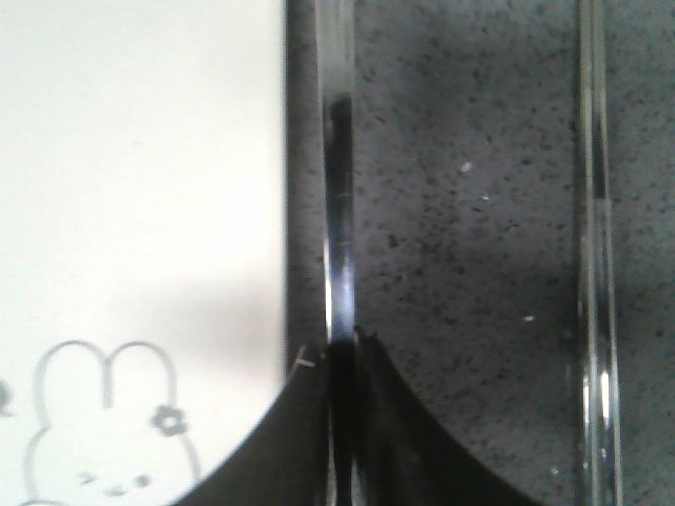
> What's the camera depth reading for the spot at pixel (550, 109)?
About 0.175 m
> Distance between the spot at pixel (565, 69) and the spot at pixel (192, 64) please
About 0.124 m
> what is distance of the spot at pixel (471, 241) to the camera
About 0.177 m
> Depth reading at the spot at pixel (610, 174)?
About 0.176 m
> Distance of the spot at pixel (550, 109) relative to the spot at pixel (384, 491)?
About 0.150 m
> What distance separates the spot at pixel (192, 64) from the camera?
About 0.174 m
